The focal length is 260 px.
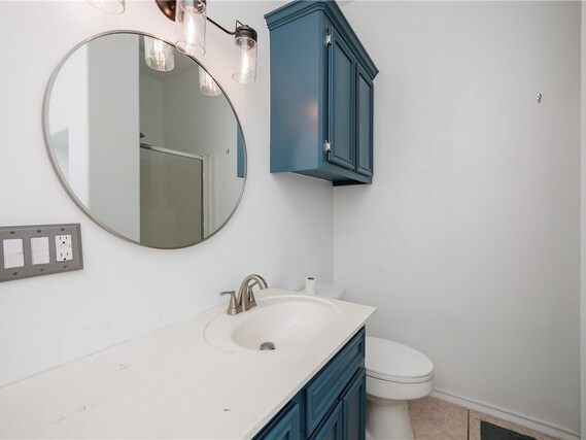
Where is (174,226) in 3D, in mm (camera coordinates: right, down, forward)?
(-443, 23, 990)

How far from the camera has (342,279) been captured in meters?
2.14

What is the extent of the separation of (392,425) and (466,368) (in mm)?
679

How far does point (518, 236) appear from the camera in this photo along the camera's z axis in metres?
1.54

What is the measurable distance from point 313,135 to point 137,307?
1031mm

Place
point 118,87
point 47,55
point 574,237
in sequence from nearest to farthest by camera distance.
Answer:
1. point 47,55
2. point 118,87
3. point 574,237

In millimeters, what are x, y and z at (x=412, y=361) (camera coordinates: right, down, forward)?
(650, 767, 1417)

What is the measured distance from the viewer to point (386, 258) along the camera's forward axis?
1950mm

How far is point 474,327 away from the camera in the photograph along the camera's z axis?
167cm

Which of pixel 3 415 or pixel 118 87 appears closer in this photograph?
pixel 3 415

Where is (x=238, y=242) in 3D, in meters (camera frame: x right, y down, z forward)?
(-0.26, 0.11, 1.28)

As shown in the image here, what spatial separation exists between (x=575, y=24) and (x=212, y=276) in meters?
2.27

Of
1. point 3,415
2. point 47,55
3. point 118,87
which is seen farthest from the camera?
point 118,87

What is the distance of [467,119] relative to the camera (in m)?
1.66

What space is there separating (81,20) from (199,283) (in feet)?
3.01

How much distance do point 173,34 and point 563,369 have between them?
2520 millimetres

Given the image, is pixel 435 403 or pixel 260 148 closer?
pixel 260 148

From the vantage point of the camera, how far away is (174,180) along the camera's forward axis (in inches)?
39.2

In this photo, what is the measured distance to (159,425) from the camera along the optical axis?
0.50m

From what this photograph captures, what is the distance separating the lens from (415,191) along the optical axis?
72.2 inches

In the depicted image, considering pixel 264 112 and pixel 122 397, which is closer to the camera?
pixel 122 397

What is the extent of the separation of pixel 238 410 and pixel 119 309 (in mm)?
536

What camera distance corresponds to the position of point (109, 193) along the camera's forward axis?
0.80 metres
